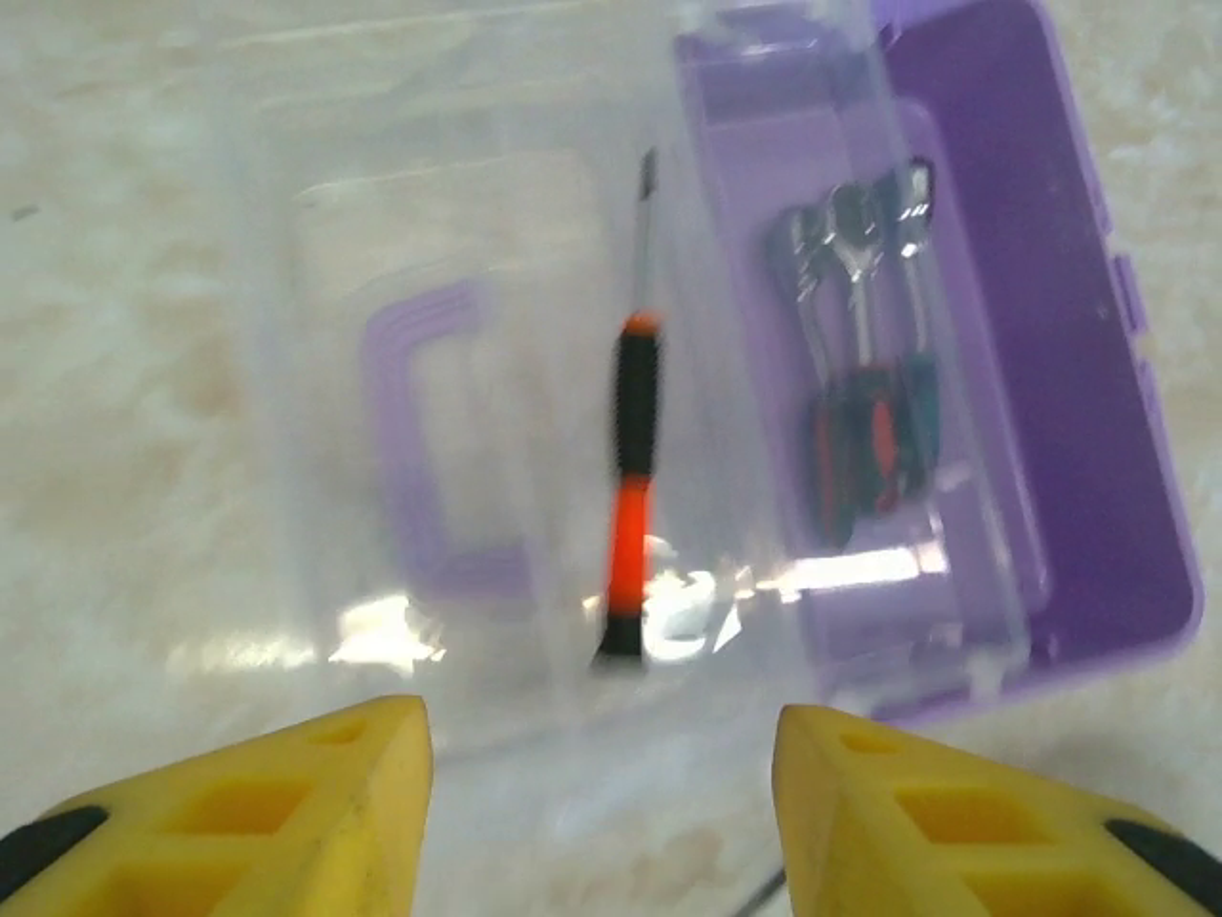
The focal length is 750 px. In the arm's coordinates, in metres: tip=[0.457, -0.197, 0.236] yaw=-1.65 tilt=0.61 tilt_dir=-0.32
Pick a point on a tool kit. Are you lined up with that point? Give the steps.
Tool kit: pixel (1079, 383)
Going straight down, the gripper lands at: (511, 619)
Gap right in the picture ≈ 0.224 m
Gap up in the picture ≈ 0.097 m
Picture right, in the arm's axes = (cos(yaw), sin(yaw)) = (cos(-1.65), sin(-1.65)) = (-0.079, -0.997)
Picture up, in the arm's axes = (-sin(yaw), cos(yaw)) = (0.997, -0.079)
Move = gap right × picture right + gap up × picture up = 0.224 × (-0.079, -0.997) + 0.097 × (0.997, -0.079) = (0.079, -0.231) m
Target = tip + move = (0.457, -0.197) + (0.079, -0.231) = (0.536, -0.428) m
Distance to move = √(0.079² + (-0.231)²) = 0.244 m
Lined up (within 0.02 m)? 0.244 ≥ 0.02, so no
